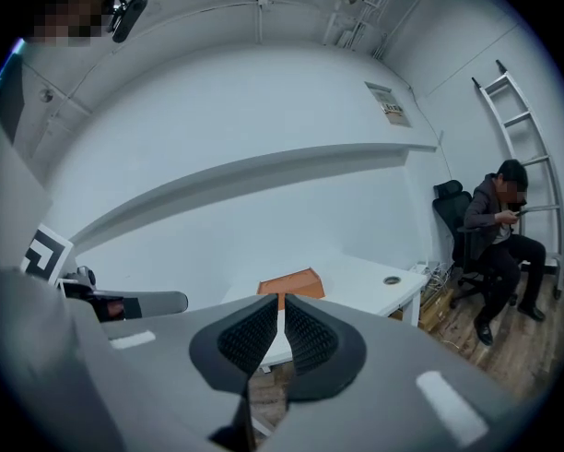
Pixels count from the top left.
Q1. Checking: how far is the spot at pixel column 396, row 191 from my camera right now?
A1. about 41.7 inches

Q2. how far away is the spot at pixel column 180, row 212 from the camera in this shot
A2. about 33.6 inches

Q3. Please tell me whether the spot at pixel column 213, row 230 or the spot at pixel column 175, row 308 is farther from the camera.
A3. the spot at pixel column 213, row 230

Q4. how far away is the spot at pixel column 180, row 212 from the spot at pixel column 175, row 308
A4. about 38.3 inches

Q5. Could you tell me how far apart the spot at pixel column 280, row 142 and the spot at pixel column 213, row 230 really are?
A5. about 28.2 inches

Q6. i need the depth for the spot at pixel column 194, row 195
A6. about 34.4 inches

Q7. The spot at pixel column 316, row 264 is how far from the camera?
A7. about 35.6 inches

